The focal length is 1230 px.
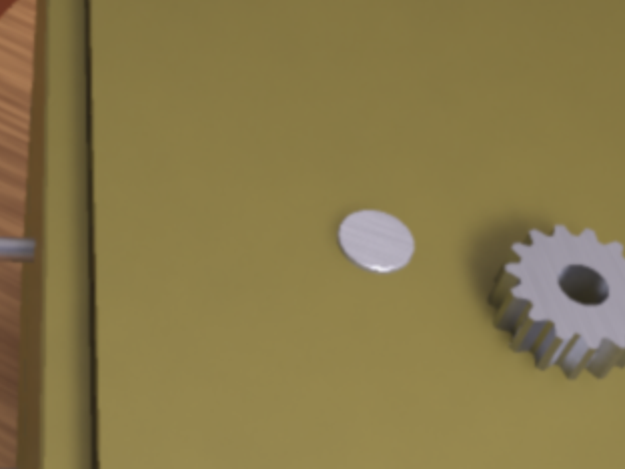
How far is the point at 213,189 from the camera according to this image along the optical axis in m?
0.303

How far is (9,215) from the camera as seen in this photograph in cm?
66.8

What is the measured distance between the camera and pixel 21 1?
0.784m

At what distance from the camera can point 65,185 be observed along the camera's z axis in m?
0.305
